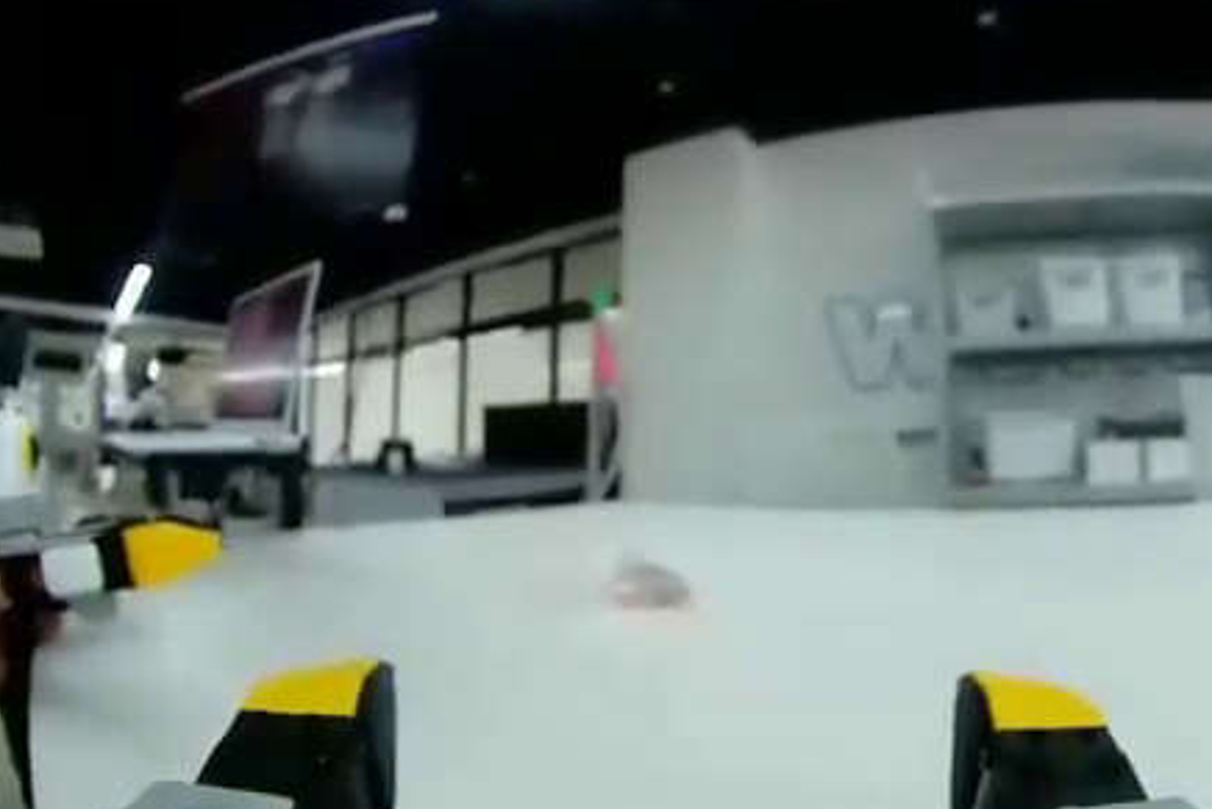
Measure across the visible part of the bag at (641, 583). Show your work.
Real size ≈ 6.4 cm
Endpoints: (610, 583), (688, 583)
Size in the image = 688 - 610 = 78 px
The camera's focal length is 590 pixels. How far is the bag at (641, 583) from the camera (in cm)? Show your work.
Depth = focal length * real size / size in the image = 590 * 6.4 / 78 = 48.4 cm
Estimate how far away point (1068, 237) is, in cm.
214.9
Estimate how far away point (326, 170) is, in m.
0.70
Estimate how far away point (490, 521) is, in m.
1.01
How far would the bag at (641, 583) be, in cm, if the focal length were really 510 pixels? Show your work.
Depth = focal length * real size / size in the image = 510 * 6.4 / 78 = 41.8 cm
